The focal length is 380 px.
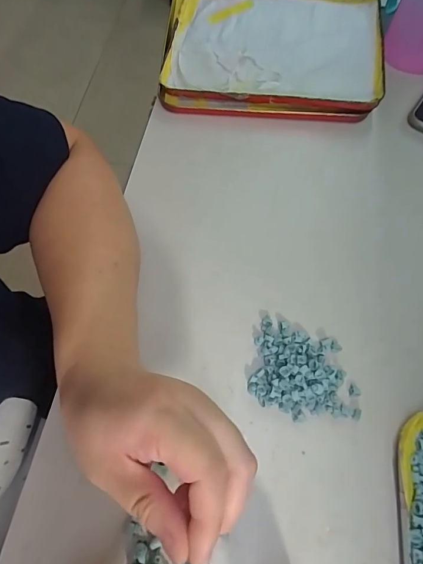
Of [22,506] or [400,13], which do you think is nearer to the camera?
[22,506]

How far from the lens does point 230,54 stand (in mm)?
454

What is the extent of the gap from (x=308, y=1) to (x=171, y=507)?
570 millimetres

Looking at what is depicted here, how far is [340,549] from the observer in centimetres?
26.1

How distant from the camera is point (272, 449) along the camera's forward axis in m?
0.285

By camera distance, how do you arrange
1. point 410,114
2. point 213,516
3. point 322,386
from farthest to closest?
point 410,114, point 322,386, point 213,516

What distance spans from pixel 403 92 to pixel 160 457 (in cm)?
47.1

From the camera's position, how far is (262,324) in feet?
1.046

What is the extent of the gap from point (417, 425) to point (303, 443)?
8.3 centimetres

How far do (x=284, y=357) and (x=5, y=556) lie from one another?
0.234 metres

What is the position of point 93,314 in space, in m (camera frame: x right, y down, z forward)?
(-0.082, 0.023, 0.264)

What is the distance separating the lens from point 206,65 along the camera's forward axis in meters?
0.438

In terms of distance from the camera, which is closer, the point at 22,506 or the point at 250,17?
the point at 22,506

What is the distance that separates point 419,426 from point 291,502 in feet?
0.351

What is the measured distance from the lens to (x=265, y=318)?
1.050 ft

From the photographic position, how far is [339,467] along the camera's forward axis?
0.279m

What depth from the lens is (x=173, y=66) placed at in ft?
1.492

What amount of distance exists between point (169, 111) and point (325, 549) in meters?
0.427

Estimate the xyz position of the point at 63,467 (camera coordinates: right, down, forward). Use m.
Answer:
(-0.107, 0.134, 0.279)

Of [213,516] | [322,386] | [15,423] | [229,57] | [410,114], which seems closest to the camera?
[213,516]

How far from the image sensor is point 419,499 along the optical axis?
261mm

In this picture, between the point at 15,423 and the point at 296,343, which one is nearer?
the point at 15,423

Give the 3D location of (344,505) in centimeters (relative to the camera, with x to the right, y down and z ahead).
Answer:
(9.2, 15.5, 26.9)
